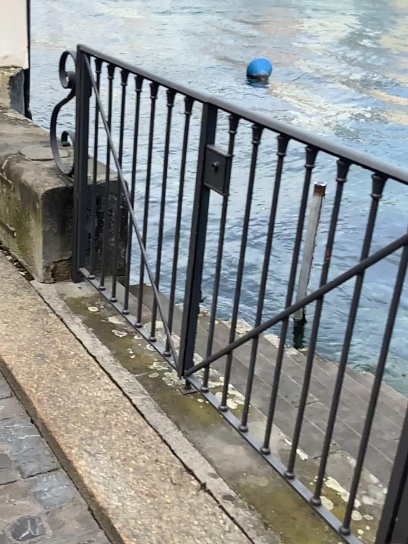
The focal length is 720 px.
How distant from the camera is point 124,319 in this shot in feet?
9.85

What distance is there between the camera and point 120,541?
6.35 feet

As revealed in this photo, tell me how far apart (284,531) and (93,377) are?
949 millimetres

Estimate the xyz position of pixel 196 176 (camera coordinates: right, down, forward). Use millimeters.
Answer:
(-26, -293, 2229)

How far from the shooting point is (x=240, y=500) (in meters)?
2.07

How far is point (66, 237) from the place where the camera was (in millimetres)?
3160

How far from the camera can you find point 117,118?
2765 mm

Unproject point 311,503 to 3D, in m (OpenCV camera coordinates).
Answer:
(0.31, 0.67, 2.10)

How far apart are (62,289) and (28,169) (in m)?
0.65

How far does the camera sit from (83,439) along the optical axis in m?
2.29

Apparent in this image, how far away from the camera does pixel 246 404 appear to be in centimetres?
255

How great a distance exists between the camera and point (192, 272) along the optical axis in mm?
2346

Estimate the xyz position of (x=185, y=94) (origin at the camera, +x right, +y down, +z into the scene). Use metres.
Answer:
(-0.06, -0.54, 2.22)

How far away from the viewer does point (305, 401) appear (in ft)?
9.31
